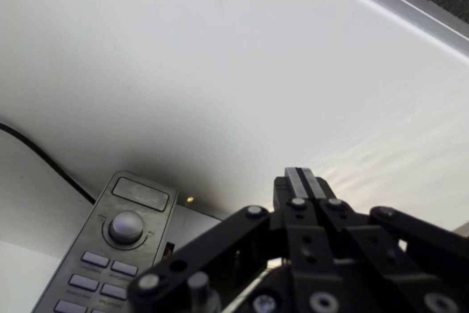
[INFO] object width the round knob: 3.3 cm
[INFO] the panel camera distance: 29.0 cm
